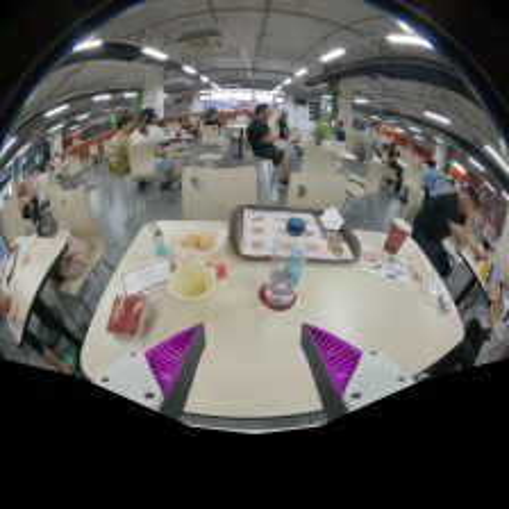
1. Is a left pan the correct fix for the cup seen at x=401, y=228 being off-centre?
No
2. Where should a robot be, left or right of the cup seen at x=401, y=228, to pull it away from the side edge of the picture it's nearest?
Left
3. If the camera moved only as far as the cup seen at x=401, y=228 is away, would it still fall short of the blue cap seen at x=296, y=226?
No
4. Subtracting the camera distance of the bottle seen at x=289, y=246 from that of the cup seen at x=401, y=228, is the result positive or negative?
Positive
